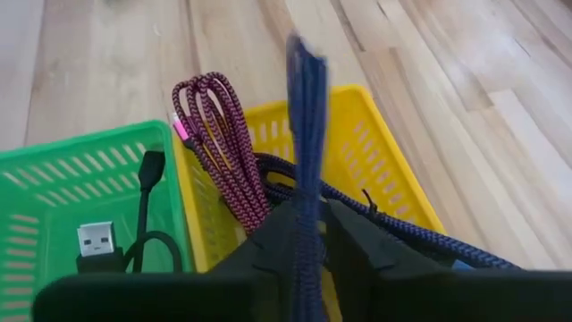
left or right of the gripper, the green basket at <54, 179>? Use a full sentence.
Measured against the claw, the green basket at <54, 179> lies left.
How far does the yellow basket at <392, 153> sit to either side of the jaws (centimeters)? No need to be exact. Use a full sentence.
The side offset from the fingertips to the yellow basket at <392, 153> works out to 5 cm right.
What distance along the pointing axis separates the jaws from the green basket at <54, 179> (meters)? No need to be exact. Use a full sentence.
Only counting the approach direction, the green basket at <54, 179> is forward of the fingertip plane by 0.06 m.
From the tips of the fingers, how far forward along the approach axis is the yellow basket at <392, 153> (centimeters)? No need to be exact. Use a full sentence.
The forward offset of the yellow basket at <392, 153> from the gripper's fingertips along the tool axis is 5 cm.
